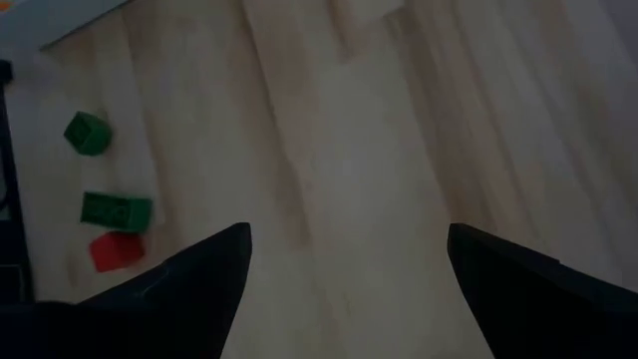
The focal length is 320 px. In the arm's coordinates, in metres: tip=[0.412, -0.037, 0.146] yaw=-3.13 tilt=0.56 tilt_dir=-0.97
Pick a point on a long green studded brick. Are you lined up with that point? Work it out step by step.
Long green studded brick: pixel (116, 212)
Where the gripper would land: (399, 222)
Gap right in the image: about -0.259 m
Gap up in the image: about 0.006 m
Image right, in the arm's axes = (cos(yaw), sin(yaw)) = (cos(-3.13), sin(-3.13)) = (-1.000, -0.012)
Image up, in the arm's axes = (-sin(yaw), cos(yaw)) = (0.012, -1.000)
Move = gap right * image right + gap up * image up = -0.259 * (-1.000, -0.012) + 0.006 * (0.012, -1.000) = (0.259, -0.003) m
New position = tip + move = (0.412, -0.037) + (0.259, -0.003) = (0.671, -0.040) m
Length of the move = sqrt(0.259^2 + (-0.003)^2) = 0.259 m
Lined up (within 0.02 m)? 0.259 >= 0.02, so no
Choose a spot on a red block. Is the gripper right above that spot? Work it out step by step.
Red block: pixel (116, 248)
Where the gripper would land: (399, 222)
Gap right in the image: about -0.251 m
Gap up in the image: about -0.027 m
Image right, in the arm's axes = (cos(yaw), sin(yaw)) = (cos(-3.13), sin(-3.13)) = (-1.000, -0.012)
Image up, in the arm's axes = (-sin(yaw), cos(yaw)) = (0.012, -1.000)
Move = gap right * image right + gap up * image up = -0.251 * (-1.000, -0.012) + (-0.027) * (0.012, -1.000) = (0.251, 0.030) m
New position = tip + move = (0.412, -0.037) + (0.251, 0.030) = (0.663, -0.007) m
Length of the move = sqrt(0.251^2 + 0.030^2) = 0.253 m
Lined up (within 0.02 m)? 0.253 >= 0.02, so no
